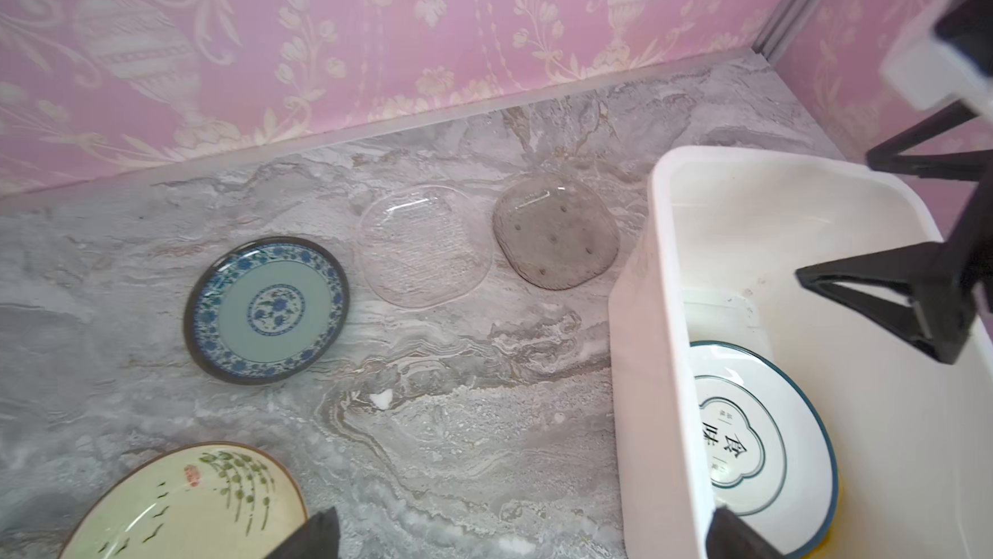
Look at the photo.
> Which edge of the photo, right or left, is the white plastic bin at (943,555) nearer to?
right
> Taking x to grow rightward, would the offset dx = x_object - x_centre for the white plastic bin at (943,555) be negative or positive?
positive
